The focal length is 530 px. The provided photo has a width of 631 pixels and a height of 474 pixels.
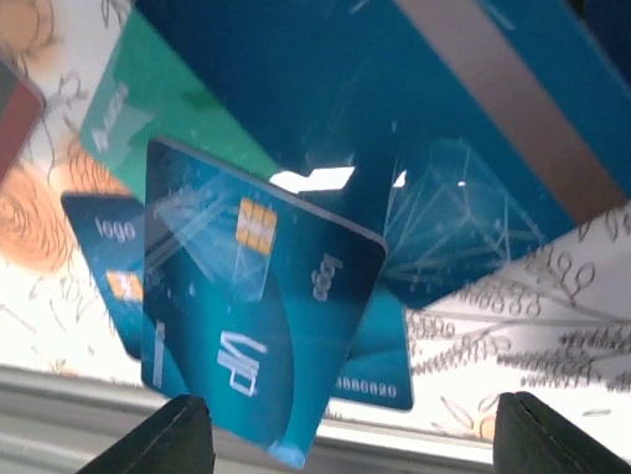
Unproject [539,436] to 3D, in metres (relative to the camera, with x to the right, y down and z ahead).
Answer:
(0.032, 0.028, 0.074)

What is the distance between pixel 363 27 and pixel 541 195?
39 mm

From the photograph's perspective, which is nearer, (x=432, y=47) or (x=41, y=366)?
(x=432, y=47)

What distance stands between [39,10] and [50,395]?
0.448 ft

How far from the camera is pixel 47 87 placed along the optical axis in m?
0.12

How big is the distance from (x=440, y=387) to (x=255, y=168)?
61 millimetres

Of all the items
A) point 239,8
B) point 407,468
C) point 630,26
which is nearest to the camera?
point 630,26

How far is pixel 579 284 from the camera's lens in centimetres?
8.9

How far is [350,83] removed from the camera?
0.288 ft

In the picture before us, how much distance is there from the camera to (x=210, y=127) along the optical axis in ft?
0.34

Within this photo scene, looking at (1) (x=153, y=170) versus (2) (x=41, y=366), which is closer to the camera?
(1) (x=153, y=170)

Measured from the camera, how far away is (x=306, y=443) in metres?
0.14

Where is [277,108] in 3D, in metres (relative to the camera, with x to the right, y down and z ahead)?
(-0.007, -0.023, 0.096)

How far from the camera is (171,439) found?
78 millimetres

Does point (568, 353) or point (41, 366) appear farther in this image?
point (41, 366)

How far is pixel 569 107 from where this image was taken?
7.5 cm

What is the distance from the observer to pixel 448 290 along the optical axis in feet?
0.33

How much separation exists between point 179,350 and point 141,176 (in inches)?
2.03

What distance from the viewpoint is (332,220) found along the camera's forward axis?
0.338ft

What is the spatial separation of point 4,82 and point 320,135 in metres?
0.08

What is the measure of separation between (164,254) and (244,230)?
0.086ft

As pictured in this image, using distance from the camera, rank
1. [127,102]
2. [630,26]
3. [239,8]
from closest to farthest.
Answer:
[630,26] < [239,8] < [127,102]

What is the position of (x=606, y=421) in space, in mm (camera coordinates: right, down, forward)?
(57, 36, 101)
